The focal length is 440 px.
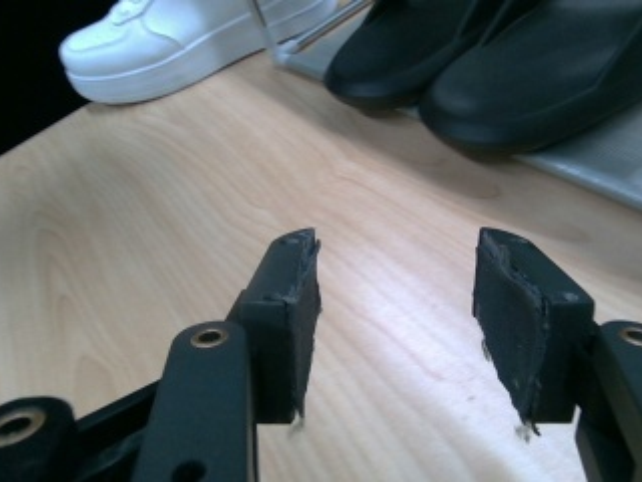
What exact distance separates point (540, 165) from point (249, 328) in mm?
200

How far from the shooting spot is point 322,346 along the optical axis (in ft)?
0.669

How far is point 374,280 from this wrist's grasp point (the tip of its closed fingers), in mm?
108

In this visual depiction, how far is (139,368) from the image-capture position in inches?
9.17

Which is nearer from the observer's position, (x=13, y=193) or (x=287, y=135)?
(x=287, y=135)

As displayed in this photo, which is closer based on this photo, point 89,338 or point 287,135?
point 89,338

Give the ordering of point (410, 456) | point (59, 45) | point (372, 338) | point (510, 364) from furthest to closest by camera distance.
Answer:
point (59, 45) → point (372, 338) → point (410, 456) → point (510, 364)

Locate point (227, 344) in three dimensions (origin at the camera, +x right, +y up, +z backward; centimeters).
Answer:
(-1.5, -1.6, -7.1)

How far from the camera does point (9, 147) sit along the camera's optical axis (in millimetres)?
491

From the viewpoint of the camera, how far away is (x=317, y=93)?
0.348 metres

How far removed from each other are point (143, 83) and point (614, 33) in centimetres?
38.4

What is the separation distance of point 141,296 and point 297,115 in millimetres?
170

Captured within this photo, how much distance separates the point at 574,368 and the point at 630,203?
6.35 inches

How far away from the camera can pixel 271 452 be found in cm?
18.1

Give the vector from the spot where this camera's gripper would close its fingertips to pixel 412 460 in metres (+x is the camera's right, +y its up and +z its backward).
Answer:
(0.015, -0.076, -0.049)

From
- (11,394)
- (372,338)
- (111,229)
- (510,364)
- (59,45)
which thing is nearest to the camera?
(510,364)

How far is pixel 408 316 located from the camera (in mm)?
198

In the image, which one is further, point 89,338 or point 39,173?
point 39,173

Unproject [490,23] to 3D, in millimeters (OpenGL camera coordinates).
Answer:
(104, 134, -258)

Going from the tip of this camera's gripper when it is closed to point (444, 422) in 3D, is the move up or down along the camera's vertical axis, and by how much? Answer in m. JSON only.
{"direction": "down", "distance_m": 0.064}

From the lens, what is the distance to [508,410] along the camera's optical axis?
0.158 metres

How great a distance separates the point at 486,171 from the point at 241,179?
16.3 centimetres

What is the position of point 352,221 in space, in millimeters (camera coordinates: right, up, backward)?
(18, 11, -248)

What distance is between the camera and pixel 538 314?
0.232 feet

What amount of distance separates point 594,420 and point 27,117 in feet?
1.874

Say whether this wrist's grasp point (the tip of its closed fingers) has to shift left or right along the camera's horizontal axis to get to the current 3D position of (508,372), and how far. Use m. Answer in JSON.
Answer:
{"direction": "right", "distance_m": 0.018}

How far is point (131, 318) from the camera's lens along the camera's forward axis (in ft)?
0.846
